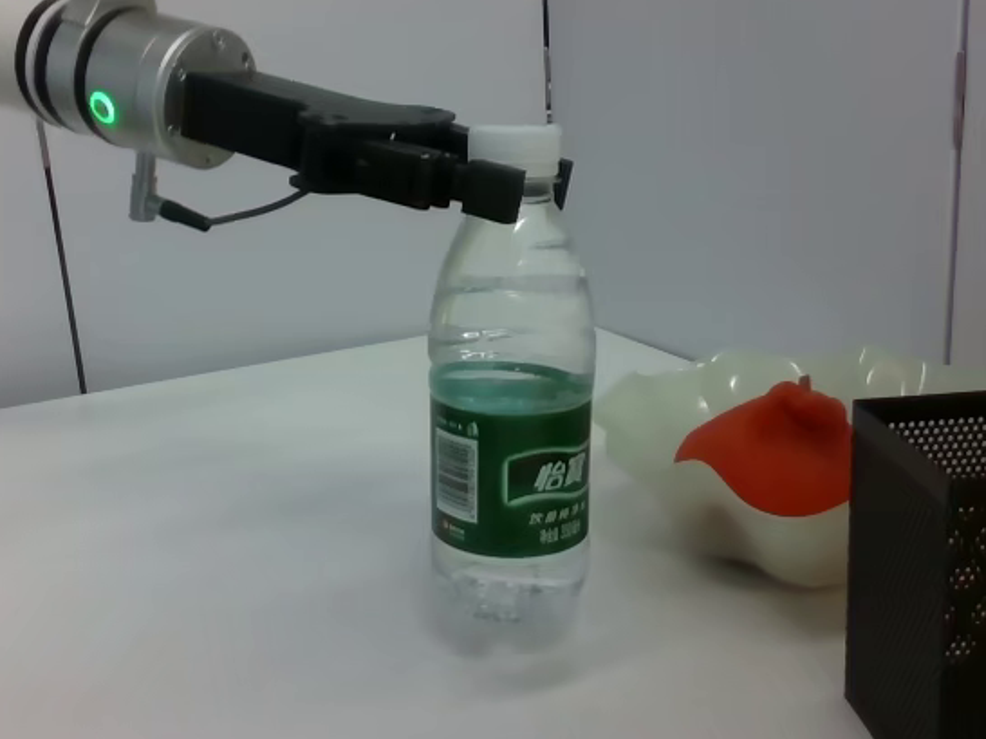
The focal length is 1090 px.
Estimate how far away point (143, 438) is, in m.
0.712
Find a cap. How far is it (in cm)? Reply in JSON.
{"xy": [530, 149], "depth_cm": 38.2}
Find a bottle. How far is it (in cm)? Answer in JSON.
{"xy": [513, 338], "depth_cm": 39.0}
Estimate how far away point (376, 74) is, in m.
0.869
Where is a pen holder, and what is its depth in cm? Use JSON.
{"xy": [916, 644], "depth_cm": 32.5}
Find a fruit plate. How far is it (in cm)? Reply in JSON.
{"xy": [647, 418], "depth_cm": 56.2}
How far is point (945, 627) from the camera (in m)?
0.307
